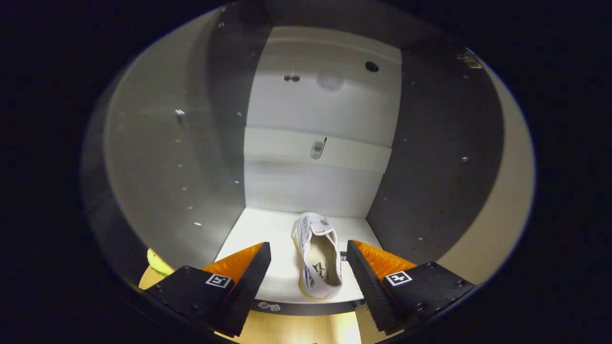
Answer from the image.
Input: Is the spot at pixel column 250, row 169 further back in the scene than the spot at pixel column 361, row 272? (yes/no)
Output: yes
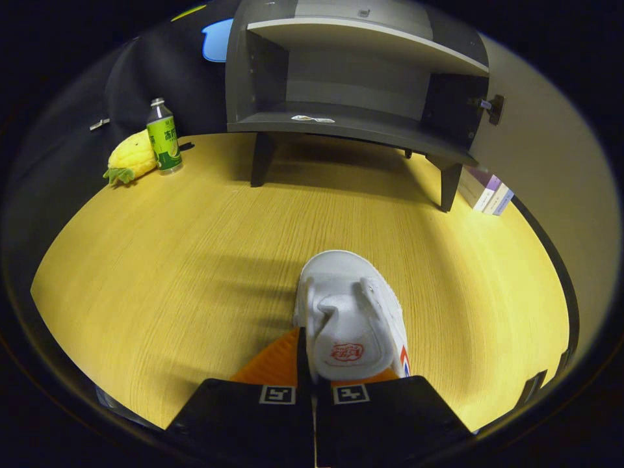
Input: Is the spot at pixel column 476, row 334 further back in the scene than the spot at pixel column 196, row 362? (yes/no)
Output: yes
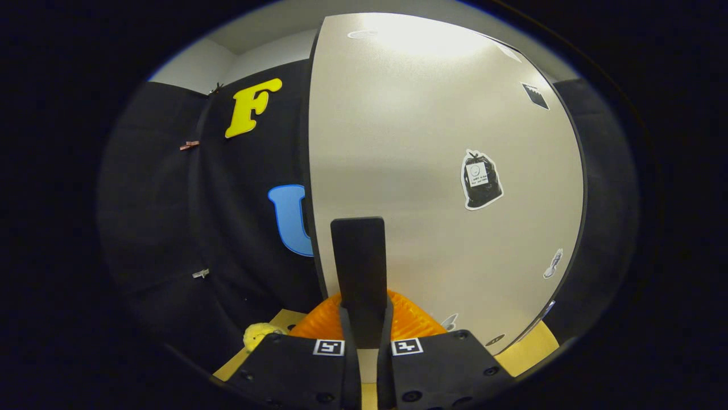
Input: Is the spot at pixel column 520, row 176 further back in the scene than the spot at pixel column 347, row 266? (yes/no)
Output: yes
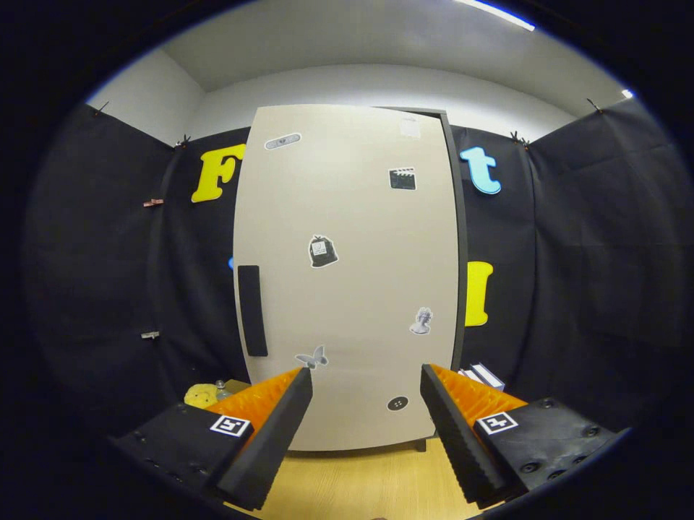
Input: Is the spot at pixel column 569, row 260 further back in the scene than the spot at pixel column 512, row 157? (yes/no)
Output: no
